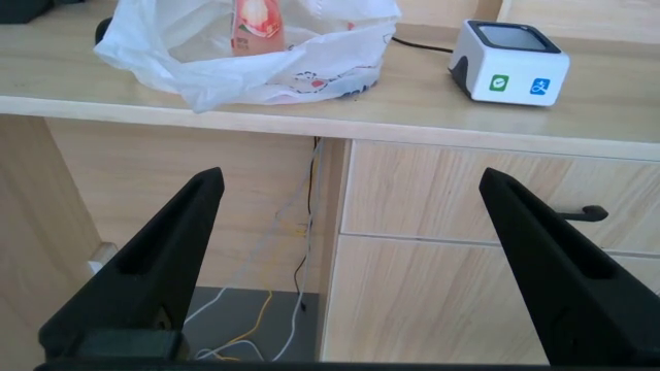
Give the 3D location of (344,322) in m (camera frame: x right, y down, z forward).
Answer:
(0.029, 0.202, 0.522)

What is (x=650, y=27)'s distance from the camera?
0.697 m

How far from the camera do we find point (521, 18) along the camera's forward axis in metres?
0.686

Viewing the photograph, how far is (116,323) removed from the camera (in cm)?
6.6

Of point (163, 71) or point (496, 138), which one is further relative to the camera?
point (496, 138)

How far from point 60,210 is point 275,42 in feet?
2.812

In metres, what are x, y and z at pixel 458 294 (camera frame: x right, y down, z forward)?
(0.189, 0.145, 0.477)

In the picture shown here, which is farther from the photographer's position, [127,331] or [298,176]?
[298,176]

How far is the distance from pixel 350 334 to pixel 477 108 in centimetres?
38.8

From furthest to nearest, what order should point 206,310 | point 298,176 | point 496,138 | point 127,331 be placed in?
point 206,310 → point 298,176 → point 496,138 → point 127,331

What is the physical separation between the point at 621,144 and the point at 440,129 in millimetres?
179

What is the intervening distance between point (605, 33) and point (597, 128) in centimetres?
55.7

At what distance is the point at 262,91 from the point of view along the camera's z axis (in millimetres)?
310

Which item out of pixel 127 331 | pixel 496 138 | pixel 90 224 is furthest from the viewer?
pixel 90 224

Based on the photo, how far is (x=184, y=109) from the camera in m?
0.311

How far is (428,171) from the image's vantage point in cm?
34.9

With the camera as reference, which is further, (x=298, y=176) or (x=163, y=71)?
(x=298, y=176)

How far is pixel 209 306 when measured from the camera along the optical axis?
1.150m

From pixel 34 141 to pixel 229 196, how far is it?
1.559 ft

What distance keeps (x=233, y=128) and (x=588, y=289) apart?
0.972 ft

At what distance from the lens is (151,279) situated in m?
0.078

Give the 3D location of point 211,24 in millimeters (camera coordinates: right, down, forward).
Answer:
(-151, -224, 442)

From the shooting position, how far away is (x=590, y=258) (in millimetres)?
87
